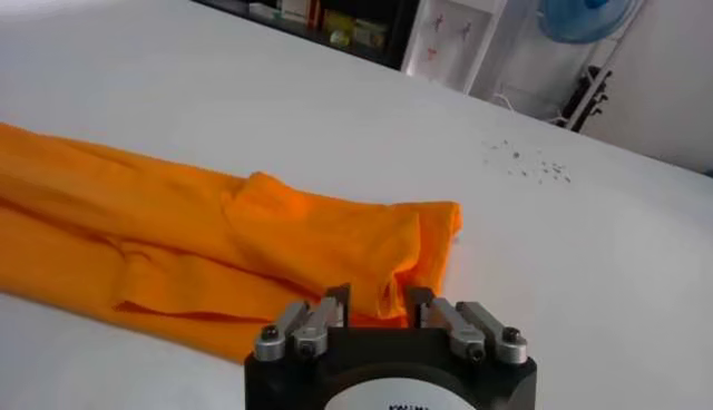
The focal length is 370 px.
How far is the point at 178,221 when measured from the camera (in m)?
0.267

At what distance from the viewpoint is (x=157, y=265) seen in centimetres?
25.0

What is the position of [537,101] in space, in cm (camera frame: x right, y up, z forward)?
(84.6, 51.2, 175.6)

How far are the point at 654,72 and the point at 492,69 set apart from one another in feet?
2.128

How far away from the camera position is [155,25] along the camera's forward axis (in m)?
0.550

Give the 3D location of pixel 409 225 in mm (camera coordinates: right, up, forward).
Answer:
(38, -13, 288)

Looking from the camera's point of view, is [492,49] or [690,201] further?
[492,49]

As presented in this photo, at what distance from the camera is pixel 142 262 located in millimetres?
249

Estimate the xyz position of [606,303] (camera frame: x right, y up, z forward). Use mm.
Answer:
(215, -82, 319)

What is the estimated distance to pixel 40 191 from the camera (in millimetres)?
259

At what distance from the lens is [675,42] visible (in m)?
1.464

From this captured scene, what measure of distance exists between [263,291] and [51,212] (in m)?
0.159

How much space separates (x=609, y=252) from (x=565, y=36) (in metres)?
1.199

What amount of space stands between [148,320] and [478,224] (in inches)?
11.32

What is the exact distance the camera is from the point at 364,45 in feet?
5.595

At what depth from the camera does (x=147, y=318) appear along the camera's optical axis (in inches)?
8.83

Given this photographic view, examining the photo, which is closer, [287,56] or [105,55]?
[105,55]

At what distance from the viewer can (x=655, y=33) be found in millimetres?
1467

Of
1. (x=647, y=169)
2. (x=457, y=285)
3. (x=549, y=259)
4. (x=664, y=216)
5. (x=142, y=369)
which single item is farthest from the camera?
(x=647, y=169)

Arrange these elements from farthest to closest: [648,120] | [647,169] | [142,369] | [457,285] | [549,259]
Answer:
[648,120] → [647,169] → [549,259] → [457,285] → [142,369]

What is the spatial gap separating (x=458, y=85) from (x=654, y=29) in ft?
2.639

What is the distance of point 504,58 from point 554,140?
4.437 ft
